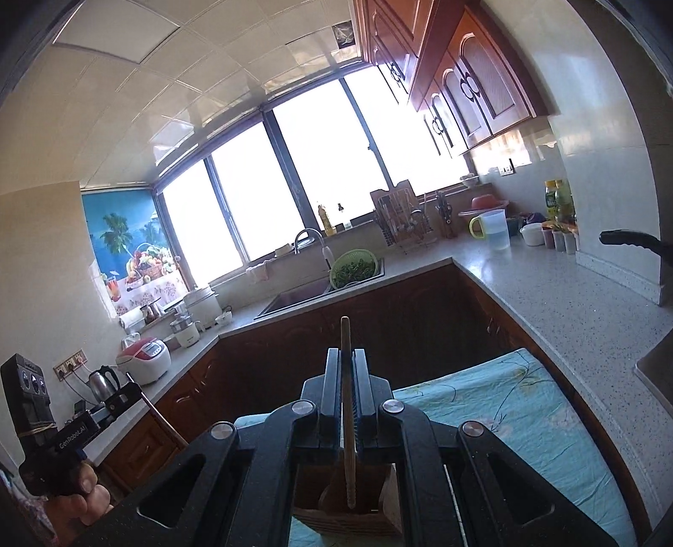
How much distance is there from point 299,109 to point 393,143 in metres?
0.787

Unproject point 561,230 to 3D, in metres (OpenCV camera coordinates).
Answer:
(0.767, -0.162, 0.638)

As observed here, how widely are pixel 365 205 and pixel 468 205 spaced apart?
29.02 inches

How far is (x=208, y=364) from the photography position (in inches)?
51.92

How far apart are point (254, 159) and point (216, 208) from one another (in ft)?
1.757

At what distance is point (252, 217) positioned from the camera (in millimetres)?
2055

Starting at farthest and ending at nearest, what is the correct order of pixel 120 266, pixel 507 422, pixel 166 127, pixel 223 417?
pixel 120 266
pixel 166 127
pixel 223 417
pixel 507 422

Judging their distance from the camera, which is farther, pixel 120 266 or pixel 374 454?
pixel 120 266

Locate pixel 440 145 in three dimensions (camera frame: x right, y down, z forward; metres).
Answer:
(0.656, -0.827, 1.434)

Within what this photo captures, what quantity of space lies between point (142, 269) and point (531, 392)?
2.439 meters

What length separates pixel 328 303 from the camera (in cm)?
131.9

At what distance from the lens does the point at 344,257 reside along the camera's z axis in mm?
1633

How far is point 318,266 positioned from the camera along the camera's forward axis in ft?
6.006

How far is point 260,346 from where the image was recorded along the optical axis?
1453 millimetres

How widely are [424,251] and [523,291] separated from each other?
2.871 ft

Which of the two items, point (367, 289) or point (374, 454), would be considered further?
point (367, 289)

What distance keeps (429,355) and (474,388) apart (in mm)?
930

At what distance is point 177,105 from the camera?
46.53 inches

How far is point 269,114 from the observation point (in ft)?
5.871

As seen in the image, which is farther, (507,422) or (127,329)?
(127,329)

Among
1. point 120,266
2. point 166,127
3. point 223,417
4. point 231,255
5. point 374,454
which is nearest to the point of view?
point 374,454

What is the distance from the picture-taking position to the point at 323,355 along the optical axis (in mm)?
1409

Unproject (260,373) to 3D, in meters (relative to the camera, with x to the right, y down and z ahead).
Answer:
(-0.482, 0.624, 1.508)
